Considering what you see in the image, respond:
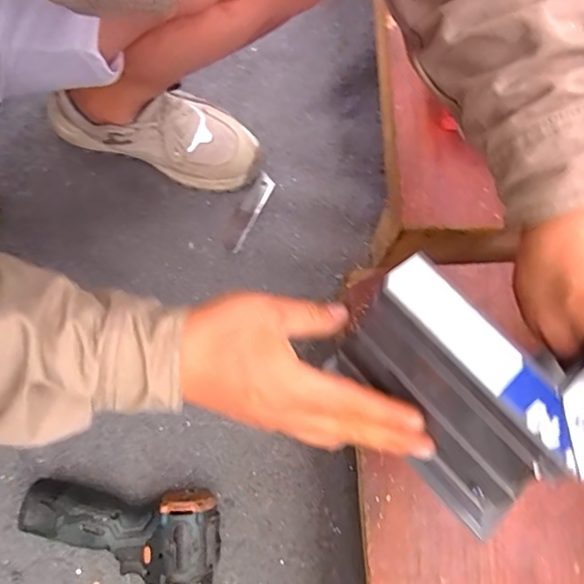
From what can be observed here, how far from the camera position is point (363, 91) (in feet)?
2.26

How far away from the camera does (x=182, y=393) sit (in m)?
0.31

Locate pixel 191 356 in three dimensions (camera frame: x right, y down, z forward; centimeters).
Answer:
(-5.8, 3.7, 30.1)

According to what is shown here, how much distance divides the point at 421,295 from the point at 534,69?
12.4 centimetres

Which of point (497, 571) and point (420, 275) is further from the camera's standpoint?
point (497, 571)

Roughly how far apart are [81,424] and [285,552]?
332mm

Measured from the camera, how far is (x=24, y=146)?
668 millimetres

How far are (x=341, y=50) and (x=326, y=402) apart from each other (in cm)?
56.9

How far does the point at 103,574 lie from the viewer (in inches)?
21.72

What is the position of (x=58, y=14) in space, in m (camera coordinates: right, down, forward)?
(-0.165, -0.196, 0.366)

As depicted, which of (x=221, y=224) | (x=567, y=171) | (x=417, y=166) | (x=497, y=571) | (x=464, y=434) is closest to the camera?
(x=567, y=171)

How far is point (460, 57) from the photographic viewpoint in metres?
0.28

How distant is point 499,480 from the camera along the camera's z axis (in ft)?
0.93

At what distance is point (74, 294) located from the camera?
0.32m

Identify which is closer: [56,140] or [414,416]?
[414,416]

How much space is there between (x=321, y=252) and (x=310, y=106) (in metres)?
0.21

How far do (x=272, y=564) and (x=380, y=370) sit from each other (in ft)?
1.13

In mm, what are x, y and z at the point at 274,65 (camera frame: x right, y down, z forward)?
(-24, -309, 704)

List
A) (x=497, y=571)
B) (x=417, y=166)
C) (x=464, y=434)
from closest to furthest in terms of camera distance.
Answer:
1. (x=464, y=434)
2. (x=497, y=571)
3. (x=417, y=166)

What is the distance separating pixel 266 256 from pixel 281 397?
354mm

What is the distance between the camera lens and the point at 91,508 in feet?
1.71

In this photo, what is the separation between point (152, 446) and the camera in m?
0.58

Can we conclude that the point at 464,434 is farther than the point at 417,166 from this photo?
No
